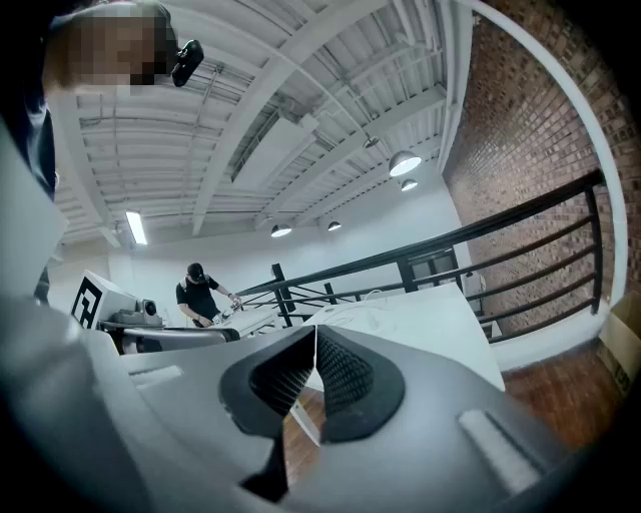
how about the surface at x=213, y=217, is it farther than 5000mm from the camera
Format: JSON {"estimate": false}
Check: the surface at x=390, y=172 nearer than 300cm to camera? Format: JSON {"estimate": true}
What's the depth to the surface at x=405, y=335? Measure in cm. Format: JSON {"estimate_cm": 42.2}
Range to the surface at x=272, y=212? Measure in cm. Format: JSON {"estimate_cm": 418.7}
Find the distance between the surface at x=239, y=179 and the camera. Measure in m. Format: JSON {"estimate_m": 2.171}
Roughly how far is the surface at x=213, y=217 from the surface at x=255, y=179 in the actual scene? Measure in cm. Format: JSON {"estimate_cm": 216.2}
